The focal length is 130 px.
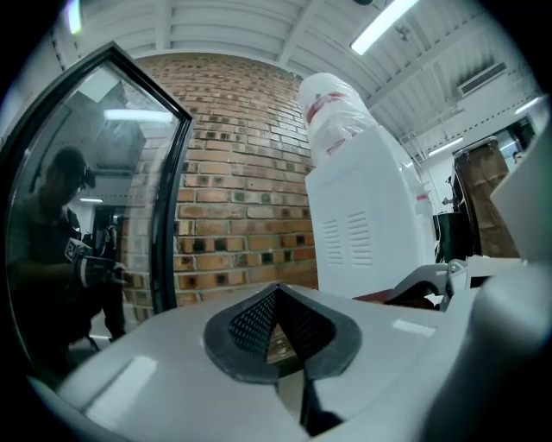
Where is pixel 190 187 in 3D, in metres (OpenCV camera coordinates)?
(-0.312, -0.120, 0.423)

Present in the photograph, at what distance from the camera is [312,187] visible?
0.40 m

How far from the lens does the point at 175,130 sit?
0.28 meters

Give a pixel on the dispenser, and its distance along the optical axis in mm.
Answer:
(362, 215), 246 mm

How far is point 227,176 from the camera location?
1.598 ft

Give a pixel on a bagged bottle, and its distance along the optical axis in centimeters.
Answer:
(333,108), 31.7 centimeters

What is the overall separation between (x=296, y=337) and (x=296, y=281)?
1.521 feet

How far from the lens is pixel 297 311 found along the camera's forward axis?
0.08m

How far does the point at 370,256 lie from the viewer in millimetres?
227

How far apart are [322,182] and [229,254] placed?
38.0 centimetres

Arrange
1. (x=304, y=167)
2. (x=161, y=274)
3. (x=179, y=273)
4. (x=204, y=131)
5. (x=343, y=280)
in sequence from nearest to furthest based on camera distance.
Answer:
(x=161, y=274) < (x=343, y=280) < (x=179, y=273) < (x=204, y=131) < (x=304, y=167)

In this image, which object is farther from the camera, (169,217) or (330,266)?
(330,266)

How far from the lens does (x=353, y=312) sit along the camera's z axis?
5.7 cm

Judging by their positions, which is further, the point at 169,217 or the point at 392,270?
the point at 169,217

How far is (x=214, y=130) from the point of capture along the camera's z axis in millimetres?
505

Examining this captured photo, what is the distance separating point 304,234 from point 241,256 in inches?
11.33

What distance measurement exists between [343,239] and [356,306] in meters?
0.26

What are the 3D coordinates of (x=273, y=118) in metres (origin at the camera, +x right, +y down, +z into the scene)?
(-0.006, -0.607, 0.661)

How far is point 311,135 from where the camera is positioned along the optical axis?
43.1cm
